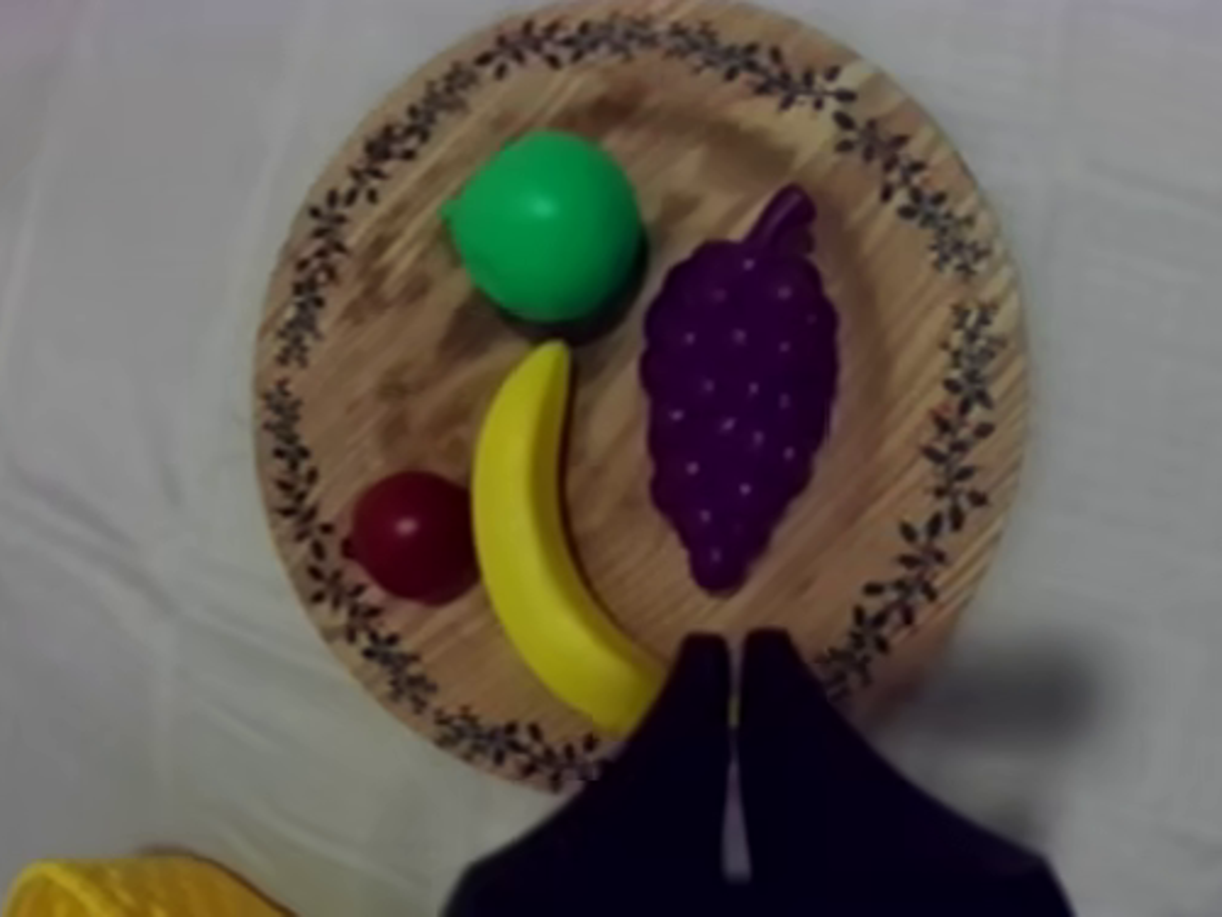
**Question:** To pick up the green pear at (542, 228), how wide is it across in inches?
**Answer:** ~2.7 inches

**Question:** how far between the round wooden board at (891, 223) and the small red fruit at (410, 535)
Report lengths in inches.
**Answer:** ~8.3 inches

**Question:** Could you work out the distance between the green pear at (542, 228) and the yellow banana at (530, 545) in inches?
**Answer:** ~4.4 inches

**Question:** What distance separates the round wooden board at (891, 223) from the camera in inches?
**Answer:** ~13.2 inches

